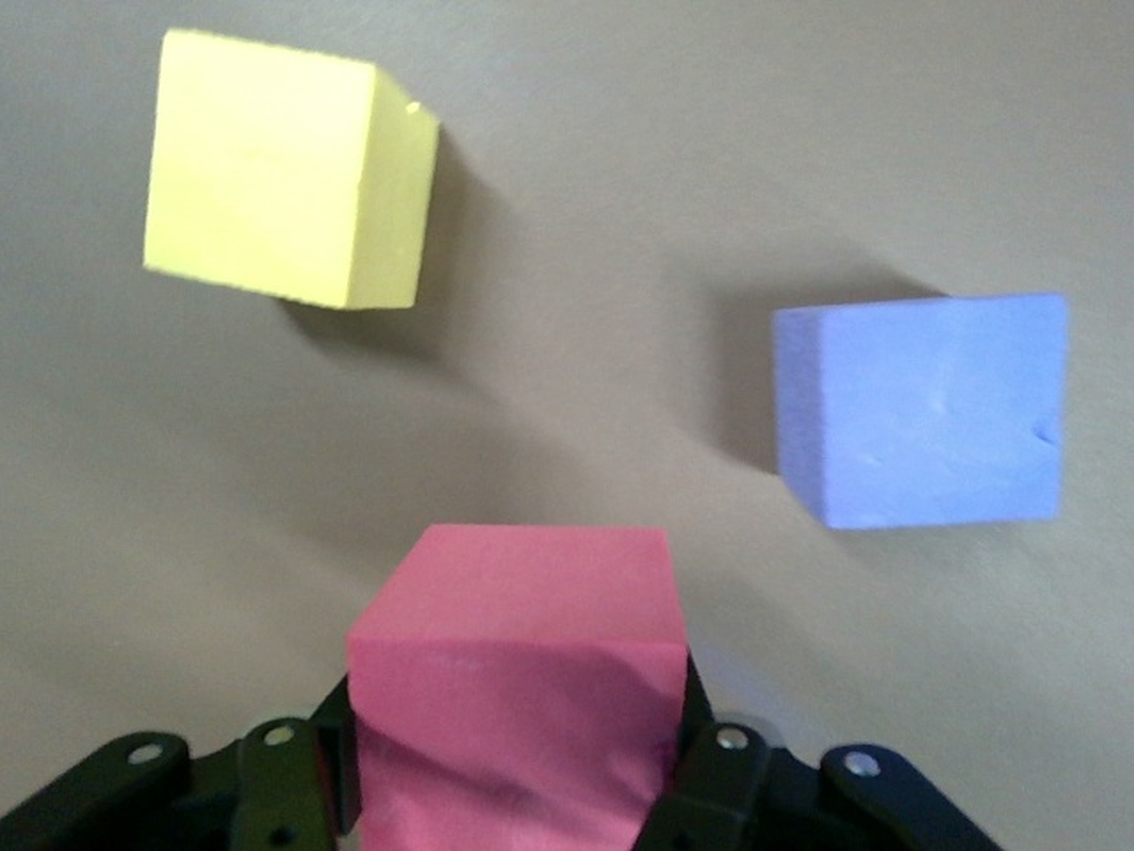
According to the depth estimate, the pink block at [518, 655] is 11.6 cm from the camera.
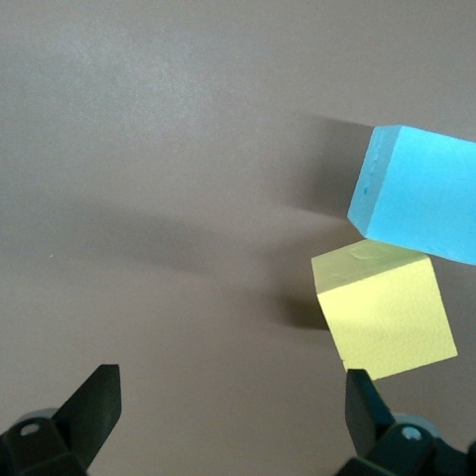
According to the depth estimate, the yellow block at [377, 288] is 20.0 cm from the camera.
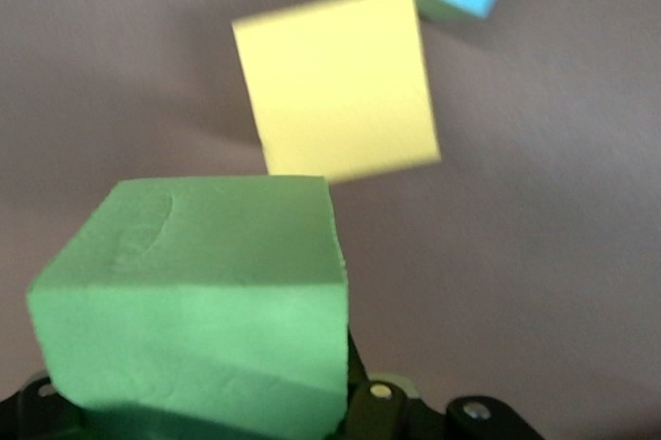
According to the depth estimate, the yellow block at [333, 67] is 17.2 cm from the camera.
